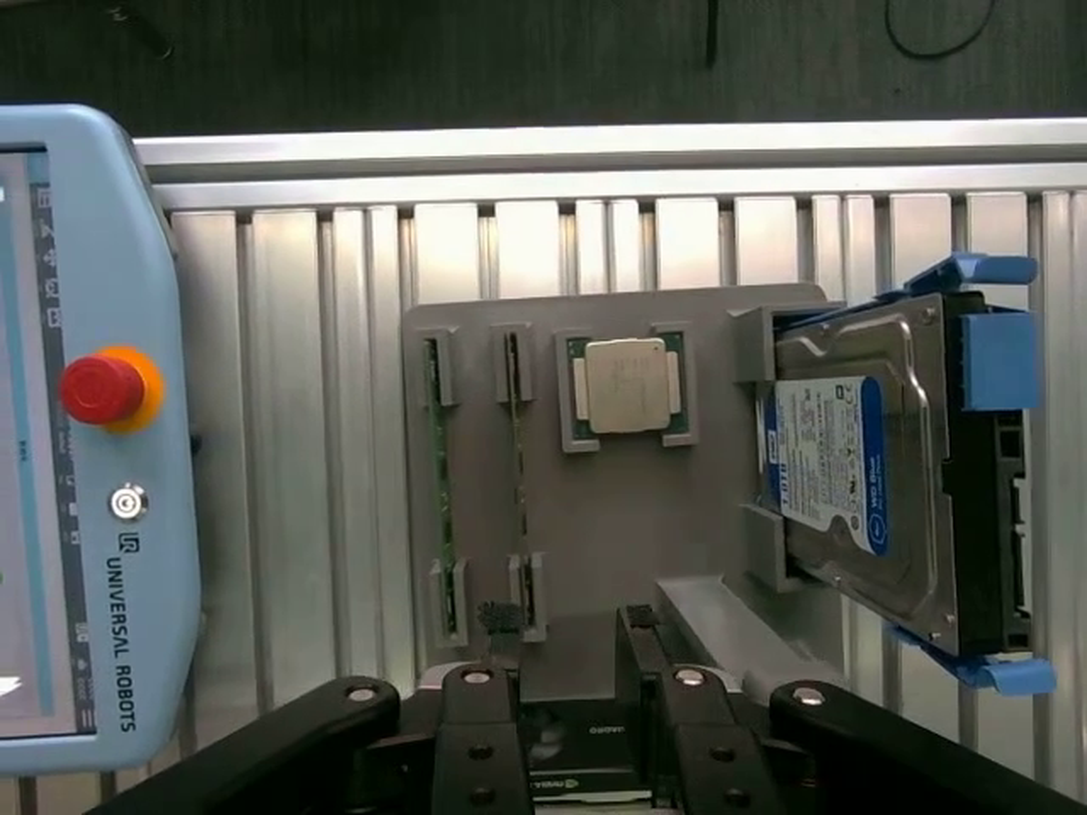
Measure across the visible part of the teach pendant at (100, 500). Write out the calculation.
Real span ≈ 29.2 cm
Edges: (100, 112), (100, 770)
Apparent span = 770 - 112 = 658 px
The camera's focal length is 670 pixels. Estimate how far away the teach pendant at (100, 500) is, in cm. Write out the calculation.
Depth = focal length * real span / apparent span = 670 * 29.2 / 658 = 29.7 cm
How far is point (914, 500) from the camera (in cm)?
19.6
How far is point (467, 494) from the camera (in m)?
0.33
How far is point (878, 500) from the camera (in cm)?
21.5
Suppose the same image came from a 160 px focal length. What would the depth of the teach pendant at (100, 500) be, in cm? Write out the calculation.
Depth = focal length * real span / apparent span = 160 * 29.2 / 658 = 7.1 cm
